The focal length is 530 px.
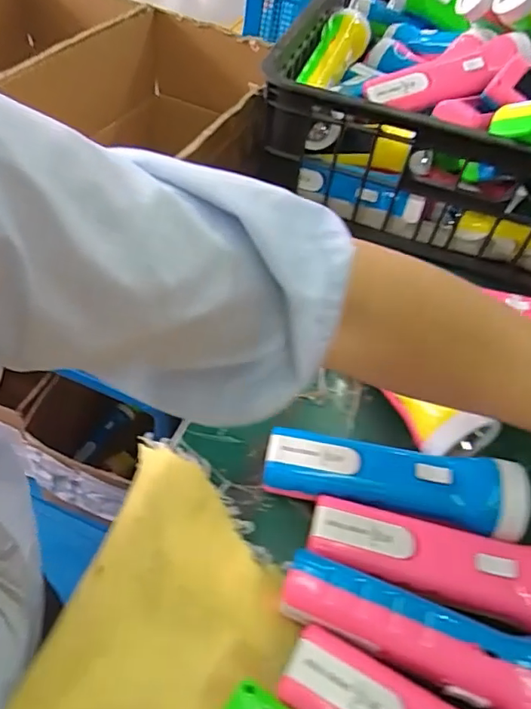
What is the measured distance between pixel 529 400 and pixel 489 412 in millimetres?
25

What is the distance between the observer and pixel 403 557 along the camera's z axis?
31.3 cm

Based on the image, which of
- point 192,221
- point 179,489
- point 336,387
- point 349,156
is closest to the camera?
point 192,221

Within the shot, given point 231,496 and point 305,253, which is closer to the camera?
point 305,253

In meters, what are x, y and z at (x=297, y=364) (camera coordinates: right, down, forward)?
(0.015, 0.005, 0.246)

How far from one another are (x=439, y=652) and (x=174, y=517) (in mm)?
170

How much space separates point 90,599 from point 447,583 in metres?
0.207

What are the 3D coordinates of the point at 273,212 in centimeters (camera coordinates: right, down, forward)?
(0.3, -6.1, 22.6)

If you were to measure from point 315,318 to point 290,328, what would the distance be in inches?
0.49

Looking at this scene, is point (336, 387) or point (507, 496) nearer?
point (507, 496)

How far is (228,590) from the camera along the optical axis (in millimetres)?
318

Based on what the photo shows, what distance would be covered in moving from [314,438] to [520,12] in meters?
0.454

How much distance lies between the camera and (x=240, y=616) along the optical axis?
31.0 centimetres

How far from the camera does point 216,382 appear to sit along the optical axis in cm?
26.0

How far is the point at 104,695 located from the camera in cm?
27.7

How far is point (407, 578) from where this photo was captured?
308mm

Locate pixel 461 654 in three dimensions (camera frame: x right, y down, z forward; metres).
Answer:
(0.102, 0.155, 0.277)

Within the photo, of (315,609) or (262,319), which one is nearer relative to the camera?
(262,319)

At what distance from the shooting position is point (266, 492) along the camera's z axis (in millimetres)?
363

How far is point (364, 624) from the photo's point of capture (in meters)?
0.285

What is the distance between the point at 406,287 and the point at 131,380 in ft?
0.486

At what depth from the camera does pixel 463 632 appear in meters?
0.280

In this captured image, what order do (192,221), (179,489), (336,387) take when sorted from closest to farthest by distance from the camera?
1. (192,221)
2. (179,489)
3. (336,387)
